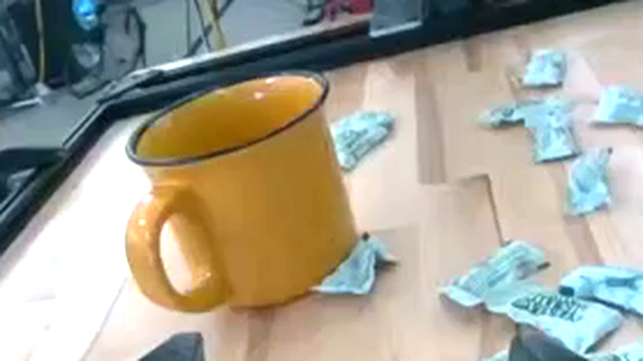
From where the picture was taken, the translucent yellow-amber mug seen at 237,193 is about 33 centimeters away.
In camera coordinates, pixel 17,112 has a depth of 298 centimeters.
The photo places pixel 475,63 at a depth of 50 centimeters.
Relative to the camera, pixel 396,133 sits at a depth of 43 centimeters.
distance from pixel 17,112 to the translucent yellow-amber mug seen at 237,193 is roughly 292 centimeters
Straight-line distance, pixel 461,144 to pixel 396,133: 5 centimeters.
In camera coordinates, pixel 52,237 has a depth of 44 centimeters.
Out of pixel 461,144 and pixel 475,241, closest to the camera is pixel 475,241.
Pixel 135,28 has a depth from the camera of 298 centimeters.
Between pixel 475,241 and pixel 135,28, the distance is 285 centimeters.
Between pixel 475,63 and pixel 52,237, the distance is 29 centimeters.
